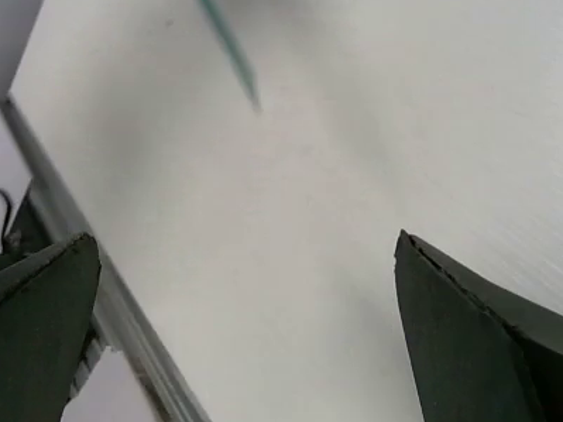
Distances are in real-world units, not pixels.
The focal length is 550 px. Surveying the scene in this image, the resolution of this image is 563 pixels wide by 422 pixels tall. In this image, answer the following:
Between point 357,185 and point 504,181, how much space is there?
0.288ft

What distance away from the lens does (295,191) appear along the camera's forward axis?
1.213 feet

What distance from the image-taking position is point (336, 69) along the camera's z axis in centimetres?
35.4

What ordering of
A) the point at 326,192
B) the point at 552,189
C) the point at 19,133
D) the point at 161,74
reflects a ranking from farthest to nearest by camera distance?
1. the point at 19,133
2. the point at 161,74
3. the point at 326,192
4. the point at 552,189

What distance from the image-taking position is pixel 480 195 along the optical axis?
289 mm

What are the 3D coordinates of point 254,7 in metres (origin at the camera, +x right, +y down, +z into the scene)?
(-0.020, -0.152, 0.406)

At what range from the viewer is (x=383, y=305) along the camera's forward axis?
0.322 metres

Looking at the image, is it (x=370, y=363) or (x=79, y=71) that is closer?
(x=370, y=363)

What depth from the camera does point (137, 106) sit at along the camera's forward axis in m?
0.497

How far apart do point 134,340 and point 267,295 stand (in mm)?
160

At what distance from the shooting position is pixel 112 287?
504 millimetres

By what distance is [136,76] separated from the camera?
0.502 meters

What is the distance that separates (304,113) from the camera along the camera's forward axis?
1.211ft

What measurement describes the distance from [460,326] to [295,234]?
267 mm

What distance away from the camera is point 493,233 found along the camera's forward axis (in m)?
0.283

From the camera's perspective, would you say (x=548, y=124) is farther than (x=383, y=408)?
No

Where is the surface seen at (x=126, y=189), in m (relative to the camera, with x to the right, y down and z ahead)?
(-0.141, -0.019, 0.498)

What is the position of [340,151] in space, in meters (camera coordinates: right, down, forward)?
(0.037, -0.037, 0.348)

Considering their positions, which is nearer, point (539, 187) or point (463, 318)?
point (463, 318)

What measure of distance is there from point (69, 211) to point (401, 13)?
1.289ft

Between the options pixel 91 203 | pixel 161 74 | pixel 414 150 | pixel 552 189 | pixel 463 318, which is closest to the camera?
pixel 463 318

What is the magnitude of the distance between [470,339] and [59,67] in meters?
0.605

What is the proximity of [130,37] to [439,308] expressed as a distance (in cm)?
47.2
